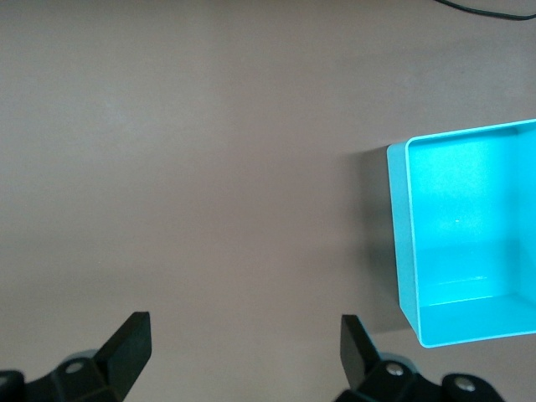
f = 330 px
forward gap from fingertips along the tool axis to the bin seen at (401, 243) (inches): 14.2
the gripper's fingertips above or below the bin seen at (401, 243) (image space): below
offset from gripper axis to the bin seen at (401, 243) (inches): right: 9.0, then down: 1.9
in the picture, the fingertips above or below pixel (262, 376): above
